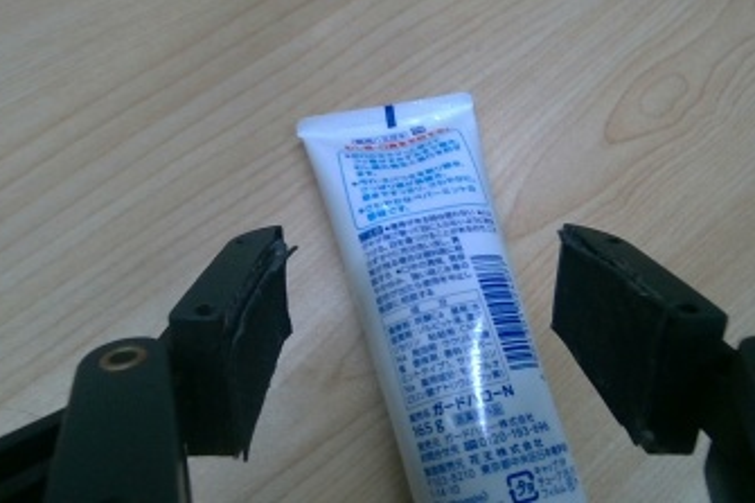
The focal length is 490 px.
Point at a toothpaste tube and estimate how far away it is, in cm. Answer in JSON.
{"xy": [397, 152], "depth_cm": 16.1}
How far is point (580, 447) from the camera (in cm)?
14.3
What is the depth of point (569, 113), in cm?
18.1
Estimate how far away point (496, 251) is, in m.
0.140
